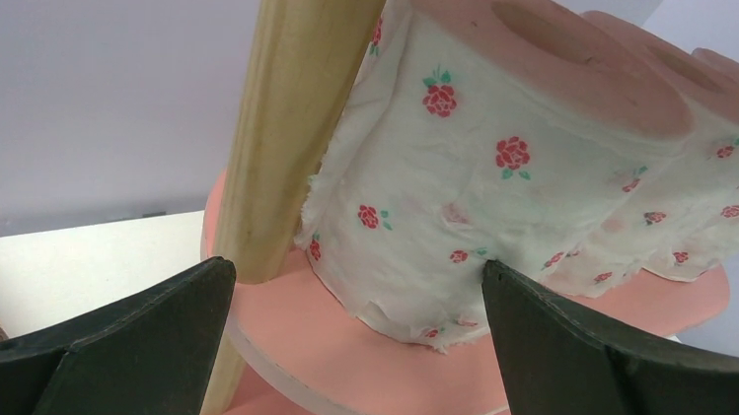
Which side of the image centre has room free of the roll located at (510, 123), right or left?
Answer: left
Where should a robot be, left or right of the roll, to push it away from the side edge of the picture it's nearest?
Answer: right
